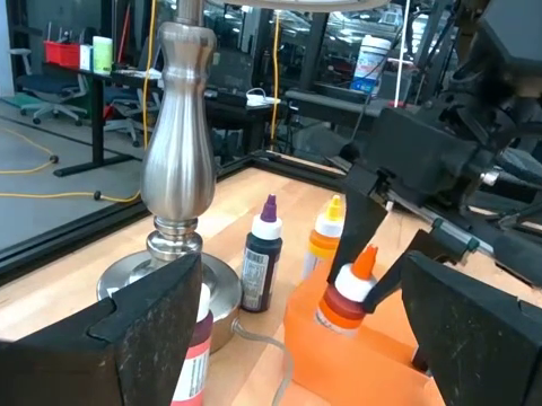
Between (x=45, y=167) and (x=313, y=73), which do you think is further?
(x=45, y=167)

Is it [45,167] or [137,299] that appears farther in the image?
[45,167]

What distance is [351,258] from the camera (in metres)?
0.263

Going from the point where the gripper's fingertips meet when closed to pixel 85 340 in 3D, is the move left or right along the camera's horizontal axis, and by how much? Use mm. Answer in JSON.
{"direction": "left", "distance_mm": 40}

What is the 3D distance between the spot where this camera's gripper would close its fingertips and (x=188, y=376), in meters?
0.158

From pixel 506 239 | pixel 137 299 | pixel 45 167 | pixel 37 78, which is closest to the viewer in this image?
pixel 137 299

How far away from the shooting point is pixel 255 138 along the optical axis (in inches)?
88.18

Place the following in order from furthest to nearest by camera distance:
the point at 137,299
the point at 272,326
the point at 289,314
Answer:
the point at 272,326 → the point at 289,314 → the point at 137,299

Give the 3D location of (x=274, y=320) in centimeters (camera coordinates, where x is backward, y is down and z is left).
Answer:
(-36.1, 11.7, -0.4)

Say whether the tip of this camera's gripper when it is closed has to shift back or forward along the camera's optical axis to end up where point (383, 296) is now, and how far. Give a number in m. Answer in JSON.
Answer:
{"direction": "forward", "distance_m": 0.139}

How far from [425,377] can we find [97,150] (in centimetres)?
280.2

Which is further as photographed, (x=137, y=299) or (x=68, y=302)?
(x=68, y=302)

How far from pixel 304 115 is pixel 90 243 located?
2.838 ft

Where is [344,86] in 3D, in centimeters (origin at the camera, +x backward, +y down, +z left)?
(-124.9, -39.8, -25.2)

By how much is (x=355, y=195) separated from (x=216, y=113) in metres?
1.980

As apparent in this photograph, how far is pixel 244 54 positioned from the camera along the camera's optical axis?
291.5 centimetres

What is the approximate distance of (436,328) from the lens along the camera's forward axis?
8.6 centimetres

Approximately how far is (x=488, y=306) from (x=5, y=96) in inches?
170.57

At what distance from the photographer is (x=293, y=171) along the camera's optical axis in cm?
81.1

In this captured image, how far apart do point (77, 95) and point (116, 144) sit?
675 mm

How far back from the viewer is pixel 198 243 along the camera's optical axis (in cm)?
31.0

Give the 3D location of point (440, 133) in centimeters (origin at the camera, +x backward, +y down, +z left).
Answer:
(-19.9, -3.8, -9.3)

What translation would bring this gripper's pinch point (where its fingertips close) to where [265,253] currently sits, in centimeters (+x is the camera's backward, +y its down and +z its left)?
(-23.3, 2.7, 1.5)

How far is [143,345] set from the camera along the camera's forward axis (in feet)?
0.227

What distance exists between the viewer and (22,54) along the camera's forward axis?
332.3cm

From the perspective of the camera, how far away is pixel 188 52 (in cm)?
25.5

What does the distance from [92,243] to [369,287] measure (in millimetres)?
332
